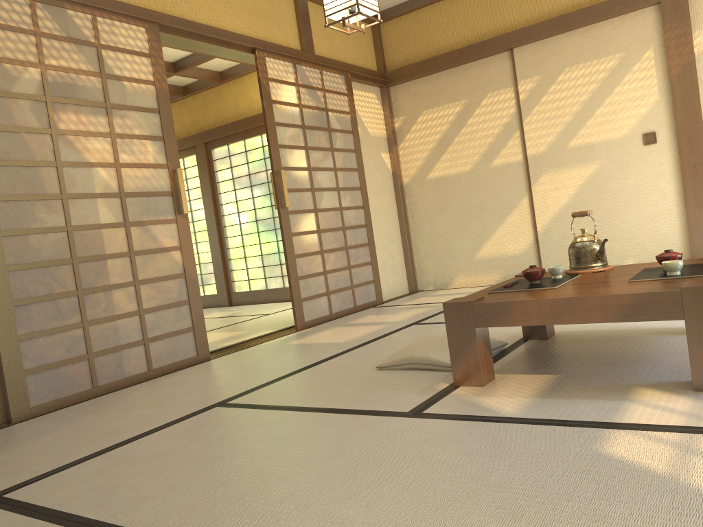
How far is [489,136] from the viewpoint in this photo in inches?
237

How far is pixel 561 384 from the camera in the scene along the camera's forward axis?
7.59 ft

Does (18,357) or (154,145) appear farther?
(154,145)

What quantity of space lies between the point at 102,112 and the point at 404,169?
3.60 meters

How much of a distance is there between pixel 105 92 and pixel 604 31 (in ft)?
13.6

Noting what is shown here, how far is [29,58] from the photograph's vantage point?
10.8ft

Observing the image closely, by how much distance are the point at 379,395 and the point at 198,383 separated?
124 centimetres

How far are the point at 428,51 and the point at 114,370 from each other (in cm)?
445

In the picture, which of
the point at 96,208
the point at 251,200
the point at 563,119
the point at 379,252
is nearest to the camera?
the point at 96,208

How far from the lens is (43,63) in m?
3.35

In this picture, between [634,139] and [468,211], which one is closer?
[634,139]

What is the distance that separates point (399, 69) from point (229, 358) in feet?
12.4

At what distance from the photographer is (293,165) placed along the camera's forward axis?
5.05m

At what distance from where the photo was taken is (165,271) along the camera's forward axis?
3.90 meters

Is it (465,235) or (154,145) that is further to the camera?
(465,235)

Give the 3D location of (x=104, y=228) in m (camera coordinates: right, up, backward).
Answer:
(-1.45, 0.21, -3.56)

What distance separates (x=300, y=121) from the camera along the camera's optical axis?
5.18 metres

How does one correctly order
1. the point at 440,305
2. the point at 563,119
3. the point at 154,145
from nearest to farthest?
the point at 154,145 → the point at 440,305 → the point at 563,119

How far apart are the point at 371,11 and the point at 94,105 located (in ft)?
5.60

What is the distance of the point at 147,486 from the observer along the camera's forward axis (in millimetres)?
1877

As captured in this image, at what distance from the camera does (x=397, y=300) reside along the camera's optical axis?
5929 mm

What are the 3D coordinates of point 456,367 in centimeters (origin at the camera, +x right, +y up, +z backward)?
(43, -43, -250)

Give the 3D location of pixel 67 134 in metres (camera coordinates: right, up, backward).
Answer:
(-1.60, 0.73, -3.43)
